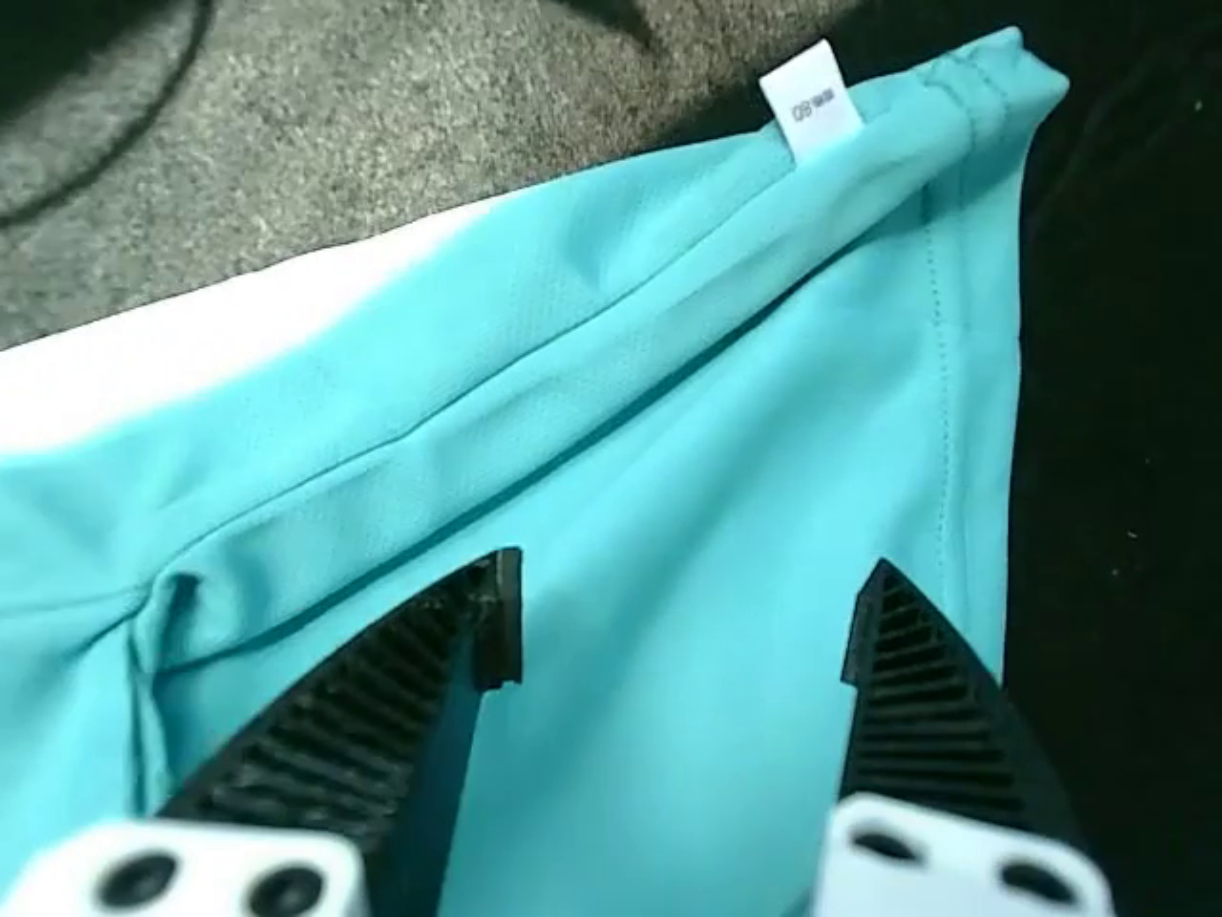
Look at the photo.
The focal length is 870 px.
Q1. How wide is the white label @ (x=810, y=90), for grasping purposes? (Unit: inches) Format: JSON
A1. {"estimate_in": 0.5}

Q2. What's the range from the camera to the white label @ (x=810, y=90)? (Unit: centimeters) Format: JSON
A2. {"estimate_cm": 15.6}

